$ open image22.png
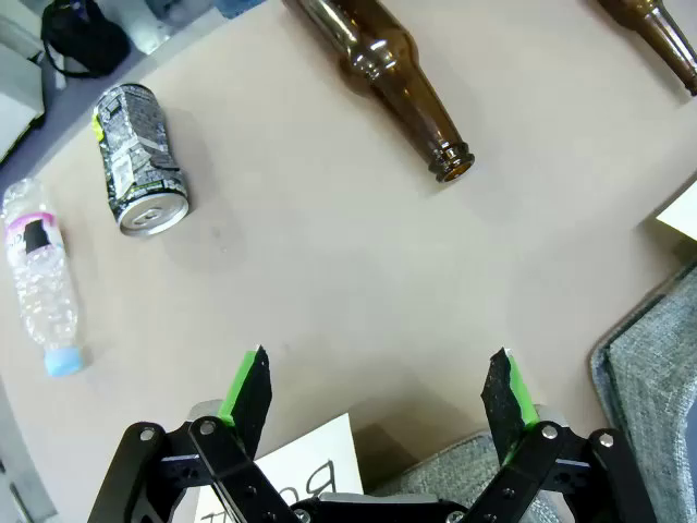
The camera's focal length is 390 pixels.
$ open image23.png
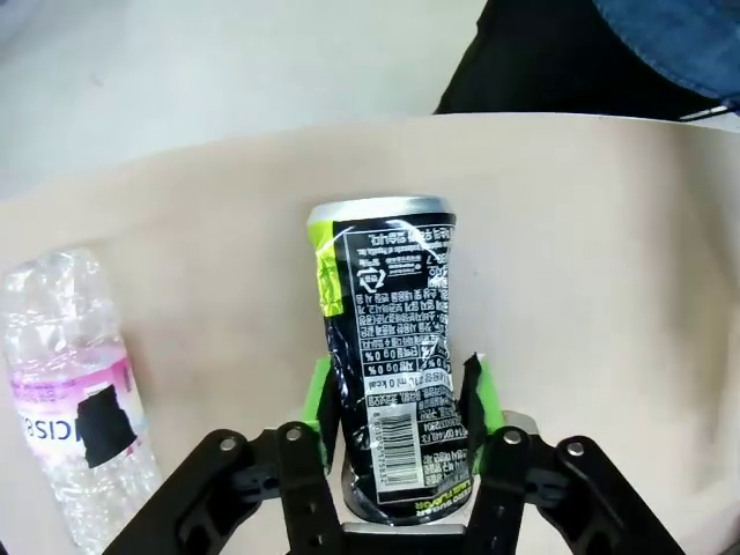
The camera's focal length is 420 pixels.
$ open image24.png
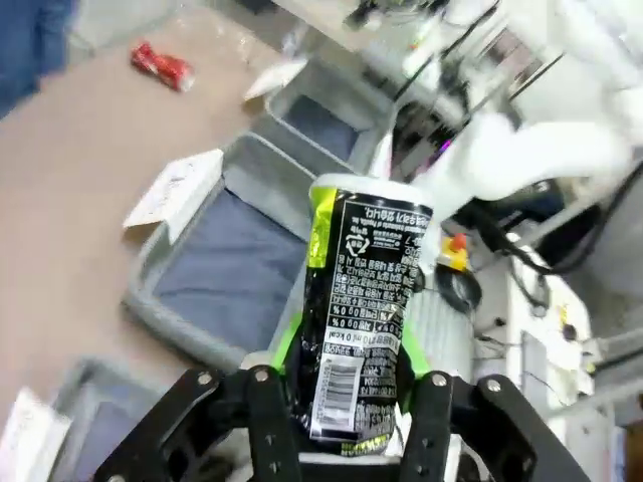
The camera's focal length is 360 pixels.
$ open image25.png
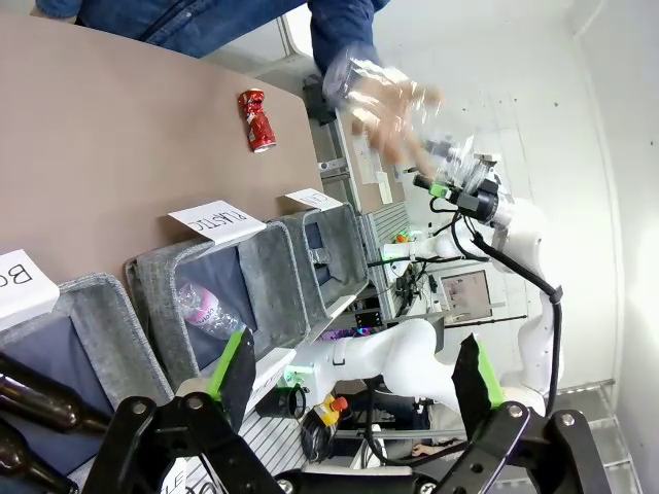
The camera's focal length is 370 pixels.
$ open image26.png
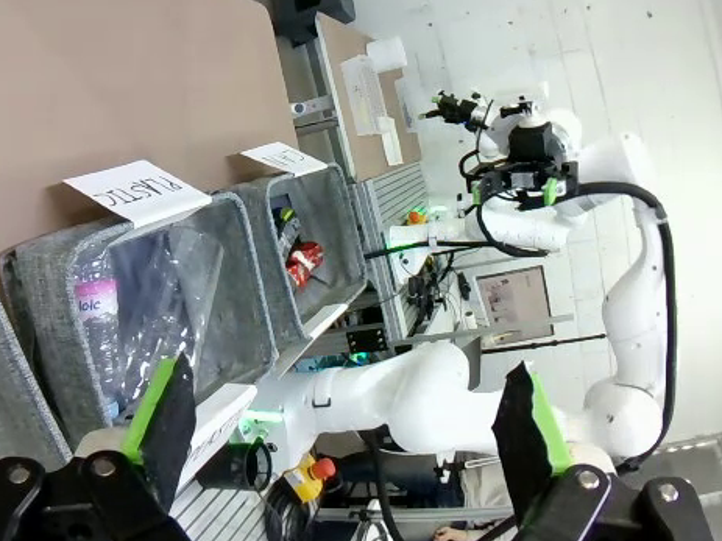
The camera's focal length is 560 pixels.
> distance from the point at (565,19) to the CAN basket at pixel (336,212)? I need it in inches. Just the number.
91.3
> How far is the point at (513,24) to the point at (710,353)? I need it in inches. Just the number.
85.8
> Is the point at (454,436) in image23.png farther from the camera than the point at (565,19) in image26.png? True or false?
false
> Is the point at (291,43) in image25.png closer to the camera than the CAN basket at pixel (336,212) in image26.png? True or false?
false
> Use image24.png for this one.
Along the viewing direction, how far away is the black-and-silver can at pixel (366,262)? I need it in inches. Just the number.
5.0
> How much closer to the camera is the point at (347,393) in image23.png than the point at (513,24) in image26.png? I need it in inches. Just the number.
99.7
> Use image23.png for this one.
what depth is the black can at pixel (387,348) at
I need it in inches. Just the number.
5.0
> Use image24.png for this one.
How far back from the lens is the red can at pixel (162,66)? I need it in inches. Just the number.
24.8
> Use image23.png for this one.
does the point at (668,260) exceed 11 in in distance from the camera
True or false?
false
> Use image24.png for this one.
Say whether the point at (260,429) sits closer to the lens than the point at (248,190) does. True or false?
true
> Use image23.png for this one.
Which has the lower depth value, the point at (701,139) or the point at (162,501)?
point at (162,501)
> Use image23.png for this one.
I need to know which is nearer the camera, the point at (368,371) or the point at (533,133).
point at (368,371)
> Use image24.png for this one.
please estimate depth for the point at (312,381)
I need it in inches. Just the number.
5.1
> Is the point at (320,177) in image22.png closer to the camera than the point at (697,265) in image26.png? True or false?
true
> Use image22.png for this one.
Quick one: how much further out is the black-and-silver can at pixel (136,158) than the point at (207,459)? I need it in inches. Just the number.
5.8
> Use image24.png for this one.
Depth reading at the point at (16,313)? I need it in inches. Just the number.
12.4
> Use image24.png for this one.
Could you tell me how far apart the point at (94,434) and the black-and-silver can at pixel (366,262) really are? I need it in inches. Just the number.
14.7
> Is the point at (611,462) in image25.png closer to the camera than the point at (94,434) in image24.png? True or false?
false
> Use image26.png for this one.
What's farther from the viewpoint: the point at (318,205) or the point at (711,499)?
point at (711,499)
